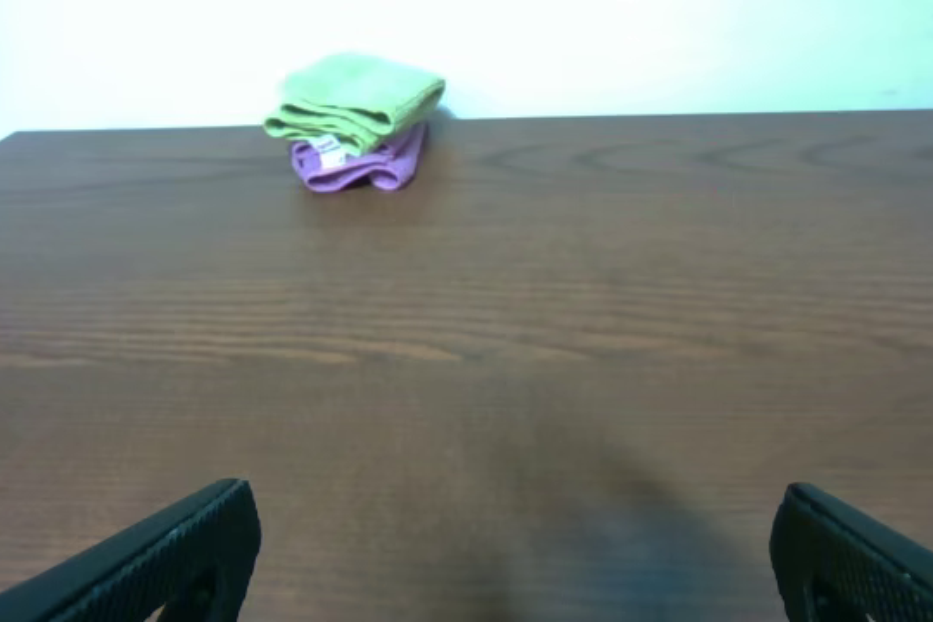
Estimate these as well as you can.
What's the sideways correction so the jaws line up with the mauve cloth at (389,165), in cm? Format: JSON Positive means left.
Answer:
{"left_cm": 10.1}
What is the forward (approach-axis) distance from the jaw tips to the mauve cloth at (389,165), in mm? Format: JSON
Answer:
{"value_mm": 399}
